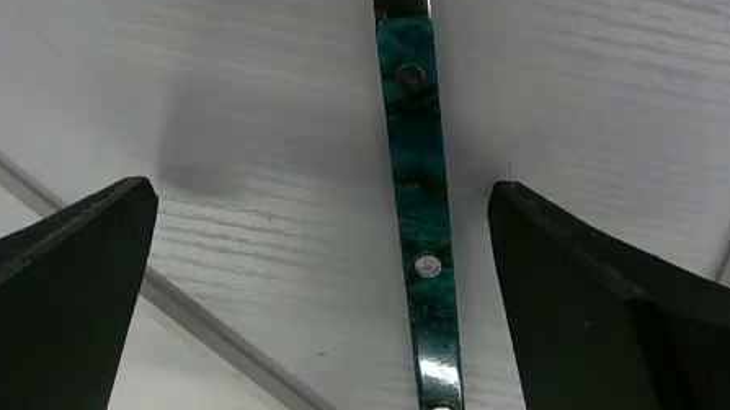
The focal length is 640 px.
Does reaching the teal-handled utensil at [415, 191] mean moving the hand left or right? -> right
